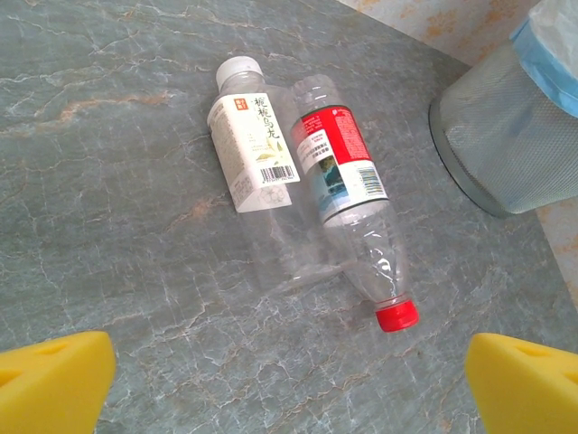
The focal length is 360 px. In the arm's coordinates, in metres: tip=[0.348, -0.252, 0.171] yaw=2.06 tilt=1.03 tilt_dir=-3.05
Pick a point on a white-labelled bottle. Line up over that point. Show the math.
White-labelled bottle: pixel (257, 154)
Spot straight below the gripper: (151, 374)
Offset right in the picture ≈ 0.041 m
Offset up in the picture ≈ 0.146 m
Picture right, in the arm's axes = (cos(yaw), sin(yaw)) = (cos(2.06), sin(2.06)) = (-0.470, 0.883)
Picture up, in the arm's axes = (-sin(yaw), cos(yaw)) = (-0.883, -0.470)
Move = offset right × picture right + offset up × picture up = 0.041 × (-0.470, 0.883) + 0.146 × (-0.883, -0.470) = (-0.148, -0.032) m
Target = tip + move = (0.348, -0.252) + (-0.148, -0.032) = (0.200, -0.284) m
Distance to move = √((-0.148)² + (-0.032)²) = 0.151 m
Already lined up (within 0.02 m)? 0.151 ≥ 0.02, so no
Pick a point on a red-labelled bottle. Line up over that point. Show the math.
Red-labelled bottle: pixel (348, 193)
Spot straight below the gripper: (151, 374)
Offset right in the picture ≈ 0.120 m
Offset up in the picture ≈ 0.133 m
Picture right, in the arm's axes = (cos(yaw), sin(yaw)) = (cos(2.06), sin(2.06)) = (-0.470, 0.883)
Picture up, in the arm's axes = (-sin(yaw), cos(yaw)) = (-0.883, -0.470)
Move = offset right × picture right + offset up × picture up = 0.120 × (-0.470, 0.883) + 0.133 × (-0.883, -0.470) = (-0.174, 0.043) m
Target = tip + move = (0.348, -0.252) + (-0.174, 0.043) = (0.174, -0.209) m
Distance to move = √((-0.174)² + 0.043²) = 0.179 m
Already lined up (within 0.02 m)? 0.179 ≥ 0.02, so no
